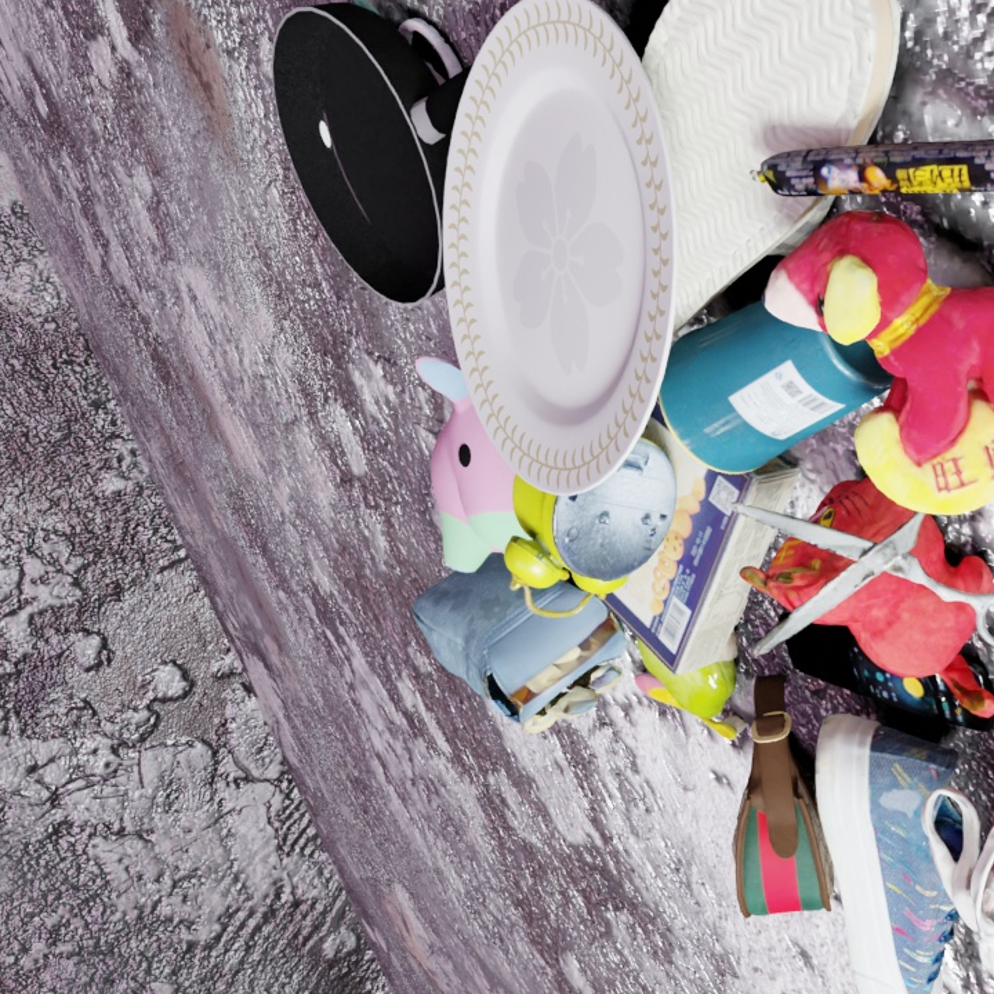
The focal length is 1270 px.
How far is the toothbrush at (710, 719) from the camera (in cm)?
93.0
